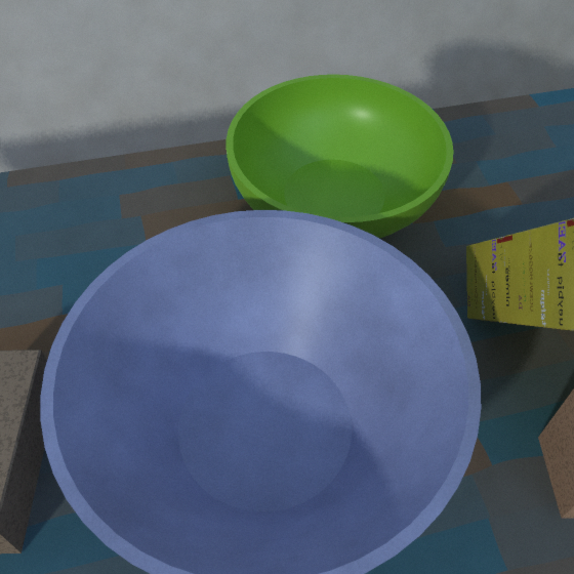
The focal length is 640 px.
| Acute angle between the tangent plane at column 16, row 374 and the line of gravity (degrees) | 90 |
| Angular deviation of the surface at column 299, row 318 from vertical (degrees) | 39 |
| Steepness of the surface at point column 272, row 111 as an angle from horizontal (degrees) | 74 |
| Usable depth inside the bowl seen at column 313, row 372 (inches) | 2.2 |
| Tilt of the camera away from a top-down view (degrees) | 38 |
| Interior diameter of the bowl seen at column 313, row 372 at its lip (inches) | 6.6 |
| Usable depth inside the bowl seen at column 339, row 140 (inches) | 1.6 |
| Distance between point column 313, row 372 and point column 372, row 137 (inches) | 7.0 |
